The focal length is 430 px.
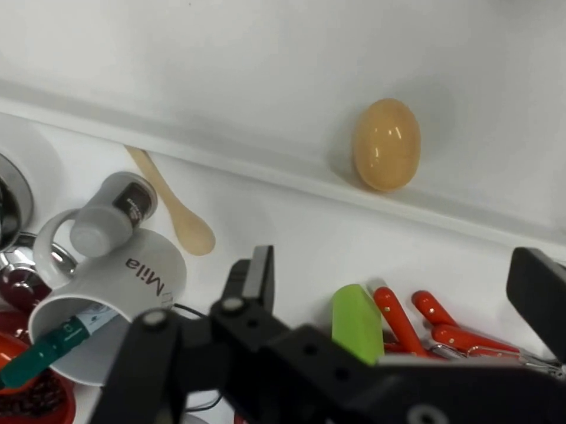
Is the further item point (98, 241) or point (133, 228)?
point (133, 228)

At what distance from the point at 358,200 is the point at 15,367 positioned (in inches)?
10.16

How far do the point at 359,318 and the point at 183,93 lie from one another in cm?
21.5

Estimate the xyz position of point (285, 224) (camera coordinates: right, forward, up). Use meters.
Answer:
(0.002, 0.353, -0.010)

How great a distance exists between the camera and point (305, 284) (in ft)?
1.24

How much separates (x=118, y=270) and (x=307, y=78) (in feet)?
0.64

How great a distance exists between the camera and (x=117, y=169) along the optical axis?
35.2 centimetres

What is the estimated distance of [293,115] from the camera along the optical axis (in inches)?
12.24

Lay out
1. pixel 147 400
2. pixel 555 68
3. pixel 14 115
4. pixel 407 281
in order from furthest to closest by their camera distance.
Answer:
pixel 407 281 > pixel 14 115 > pixel 555 68 > pixel 147 400

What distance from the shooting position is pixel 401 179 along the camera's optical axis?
28.1 cm

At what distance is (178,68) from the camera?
1.006ft

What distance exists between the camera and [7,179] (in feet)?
1.18

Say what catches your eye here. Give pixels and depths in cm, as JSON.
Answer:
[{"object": "white mug", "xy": [119, 282], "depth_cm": 31.6}]

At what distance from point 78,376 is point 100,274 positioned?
0.285ft

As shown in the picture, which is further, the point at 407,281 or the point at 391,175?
the point at 407,281

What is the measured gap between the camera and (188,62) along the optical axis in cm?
30.4

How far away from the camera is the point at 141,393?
86mm

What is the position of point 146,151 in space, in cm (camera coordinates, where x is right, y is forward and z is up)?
(-10.5, 34.1, 4.7)
